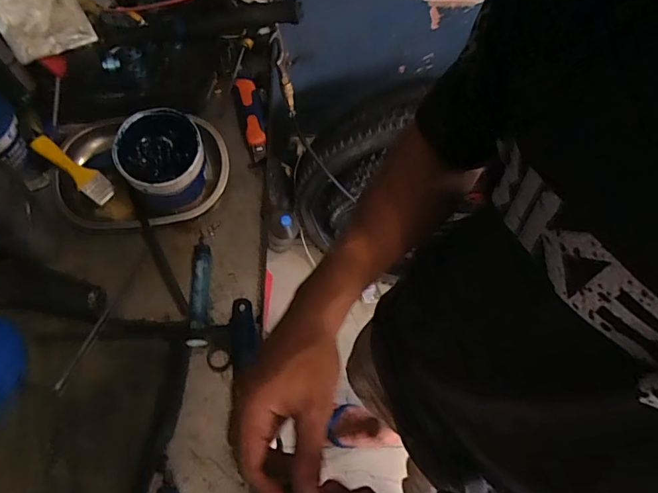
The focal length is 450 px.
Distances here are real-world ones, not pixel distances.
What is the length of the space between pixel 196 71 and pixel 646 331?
2.024ft

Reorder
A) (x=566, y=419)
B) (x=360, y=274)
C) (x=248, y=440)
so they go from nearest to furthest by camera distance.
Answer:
(x=566, y=419) → (x=248, y=440) → (x=360, y=274)

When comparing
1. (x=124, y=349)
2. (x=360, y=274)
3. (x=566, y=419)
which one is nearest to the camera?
(x=566, y=419)

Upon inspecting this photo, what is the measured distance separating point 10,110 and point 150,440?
0.463 meters

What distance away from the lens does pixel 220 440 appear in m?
0.462

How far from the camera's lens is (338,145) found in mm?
1045

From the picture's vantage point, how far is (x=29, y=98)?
0.558 m

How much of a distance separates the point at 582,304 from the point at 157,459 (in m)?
0.404

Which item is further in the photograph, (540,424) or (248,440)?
(248,440)

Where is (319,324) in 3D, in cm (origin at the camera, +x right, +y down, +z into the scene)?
(-0.9, 6.0, 35.6)

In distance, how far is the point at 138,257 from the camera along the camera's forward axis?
54.2 centimetres

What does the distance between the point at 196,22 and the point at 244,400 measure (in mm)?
551

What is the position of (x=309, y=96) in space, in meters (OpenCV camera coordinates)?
(-0.051, -0.384, 1.103)

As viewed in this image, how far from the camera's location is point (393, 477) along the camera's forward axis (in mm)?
1257

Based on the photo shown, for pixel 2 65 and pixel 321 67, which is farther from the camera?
pixel 321 67

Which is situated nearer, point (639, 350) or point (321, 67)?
point (639, 350)

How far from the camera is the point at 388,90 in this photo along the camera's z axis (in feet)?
3.708

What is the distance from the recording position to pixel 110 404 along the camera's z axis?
455 mm

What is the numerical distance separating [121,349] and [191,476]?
5.82 inches

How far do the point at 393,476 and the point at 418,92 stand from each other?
1.003 meters

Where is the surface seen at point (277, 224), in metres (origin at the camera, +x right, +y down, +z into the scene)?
(-0.146, -0.062, 1.217)

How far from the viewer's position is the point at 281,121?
1.260 m

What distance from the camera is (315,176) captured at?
1147 mm
